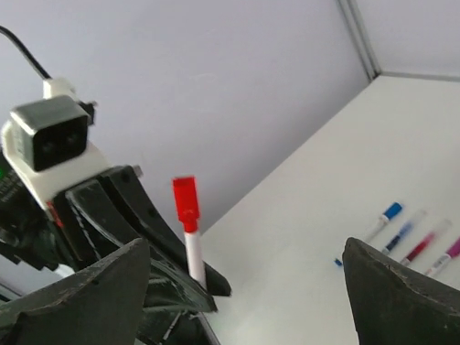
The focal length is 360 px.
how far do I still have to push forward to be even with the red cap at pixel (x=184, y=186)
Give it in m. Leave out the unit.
0.051
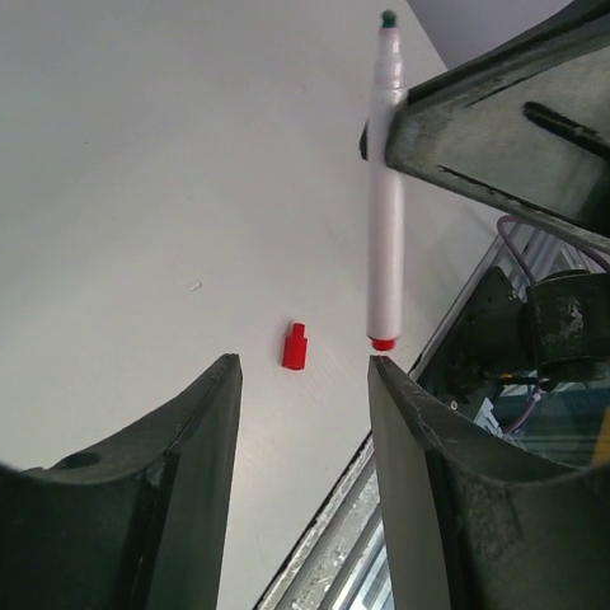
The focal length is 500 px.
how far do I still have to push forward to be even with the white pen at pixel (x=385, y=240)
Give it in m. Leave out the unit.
0.011
